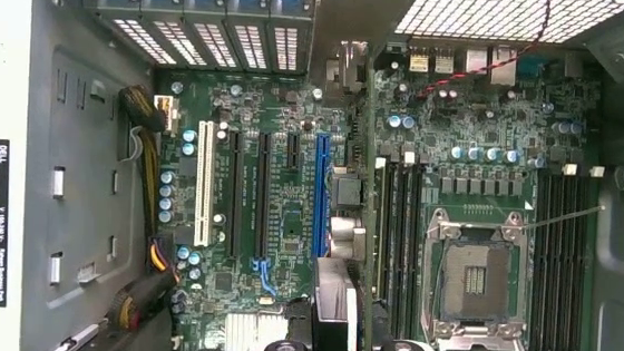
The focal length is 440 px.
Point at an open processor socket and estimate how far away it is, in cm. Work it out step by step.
Pixel: (476, 276)
Opposite edges: (423, 284), (525, 286)
Span in the image = √((525 − 423)² + (286 − 284)²) = 102 px
Actual span ≈ 7.7 cm
Distance from the camera = focal length × actual span / span in the image = 440 × 7.7 / 102 = 33.2 cm
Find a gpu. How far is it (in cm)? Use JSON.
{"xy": [339, 327], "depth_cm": 11.8}
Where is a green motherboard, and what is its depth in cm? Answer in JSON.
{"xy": [289, 237], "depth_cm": 31.5}
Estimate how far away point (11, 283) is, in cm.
16.7
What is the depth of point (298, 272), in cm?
31.5
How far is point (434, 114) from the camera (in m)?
0.32
